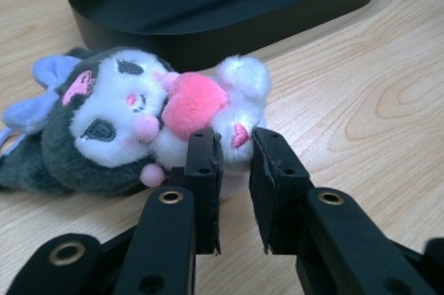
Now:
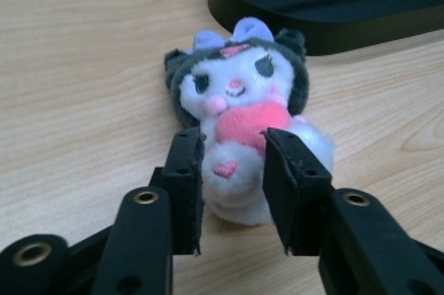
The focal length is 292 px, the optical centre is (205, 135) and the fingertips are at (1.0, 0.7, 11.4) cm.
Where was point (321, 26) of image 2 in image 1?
[193, 37]
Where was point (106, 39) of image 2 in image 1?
out of view
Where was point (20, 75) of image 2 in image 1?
out of view
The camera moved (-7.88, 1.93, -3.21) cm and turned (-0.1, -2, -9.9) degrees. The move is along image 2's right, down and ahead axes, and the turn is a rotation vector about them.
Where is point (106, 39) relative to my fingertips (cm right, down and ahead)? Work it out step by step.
In image 1: out of view, so can't triangulate
Depth by eye ≈ 22.7 cm
Right of the camera = (x − centre x) × depth / focal length = (106 − 205) × 22.7 / 292 = -7.7 cm
Down from the camera = (y − centre y) × depth / focal length = (39 − 135) × 22.7 / 292 = -7.5 cm
From the fingertips = (right, down, depth) − fingertips = (-7.7, -7.5, 22.7) − (1.0, 0.7, 11.4) = (-8.7, -8.2, 11.3) cm
Is that point where the fingertips would close? no
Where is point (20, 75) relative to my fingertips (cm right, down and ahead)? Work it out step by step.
In image 1: out of view, so can't triangulate
Depth by eye ≈ 19.4 cm
Right of the camera = (x − centre x) × depth / focal length = (20 − 205) × 19.4 / 292 = -12.3 cm
Down from the camera = (y − centre y) × depth / focal length = (75 − 135) × 19.4 / 292 = -4.0 cm
From the fingertips = (right, down, depth) − fingertips = (-12.3, -4.0, 19.4) − (1.0, 0.7, 11.4) = (-13.3, -4.7, 8.0) cm
Is that point where the fingertips would close? no
